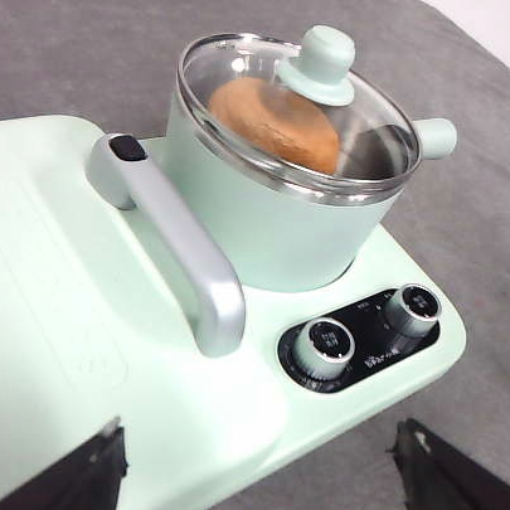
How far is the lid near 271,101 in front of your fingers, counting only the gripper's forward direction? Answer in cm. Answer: 27.4 cm
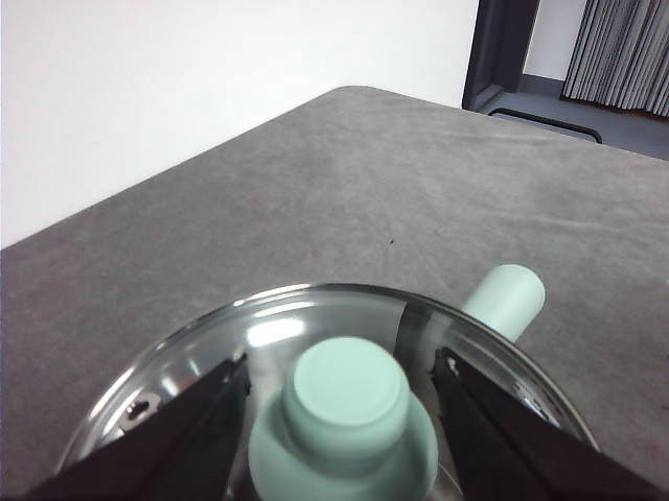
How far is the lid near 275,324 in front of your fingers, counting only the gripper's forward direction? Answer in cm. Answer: 5.9 cm
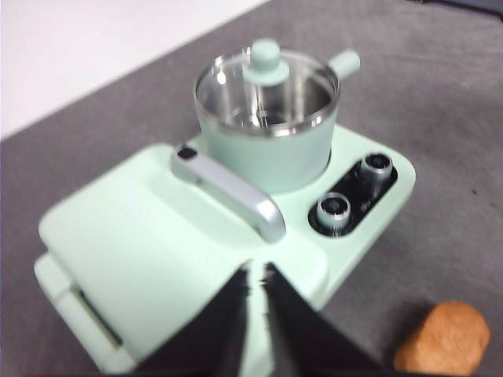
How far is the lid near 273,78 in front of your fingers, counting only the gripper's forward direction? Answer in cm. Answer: 26.7 cm
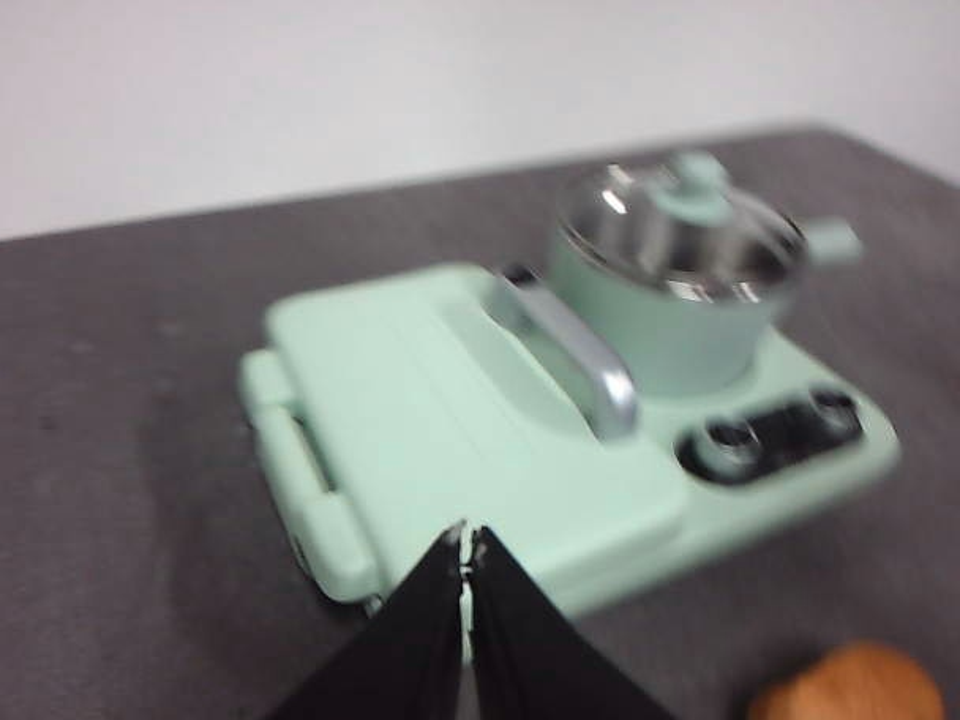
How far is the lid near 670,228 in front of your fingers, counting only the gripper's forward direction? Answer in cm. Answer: 36.1 cm
